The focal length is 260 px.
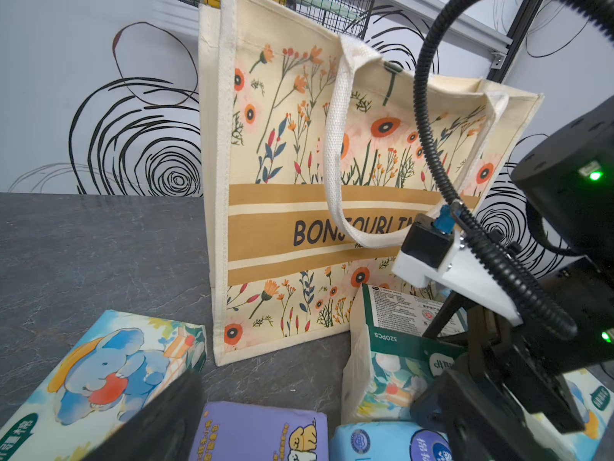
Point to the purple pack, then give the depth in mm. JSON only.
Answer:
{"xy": [258, 435], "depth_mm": 187}

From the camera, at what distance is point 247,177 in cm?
22.6

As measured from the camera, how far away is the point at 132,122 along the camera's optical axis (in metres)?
0.49

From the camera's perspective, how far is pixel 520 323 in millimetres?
166

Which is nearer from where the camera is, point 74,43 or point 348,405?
point 348,405

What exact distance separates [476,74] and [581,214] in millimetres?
721

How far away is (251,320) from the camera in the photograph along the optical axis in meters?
0.30

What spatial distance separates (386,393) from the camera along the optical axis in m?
0.21

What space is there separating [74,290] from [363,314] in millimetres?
347

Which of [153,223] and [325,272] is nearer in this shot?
[325,272]

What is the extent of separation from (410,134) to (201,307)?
321 millimetres

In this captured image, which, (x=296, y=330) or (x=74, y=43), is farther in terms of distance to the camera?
(x=74, y=43)

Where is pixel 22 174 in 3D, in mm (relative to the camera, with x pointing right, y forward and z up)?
(-482, 467, 88)

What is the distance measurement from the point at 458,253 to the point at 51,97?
61.5cm

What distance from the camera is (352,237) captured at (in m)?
0.26

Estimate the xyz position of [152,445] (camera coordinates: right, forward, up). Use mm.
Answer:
(-41, 70, -54)

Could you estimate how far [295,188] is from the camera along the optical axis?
255mm

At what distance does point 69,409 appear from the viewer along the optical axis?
0.18 metres
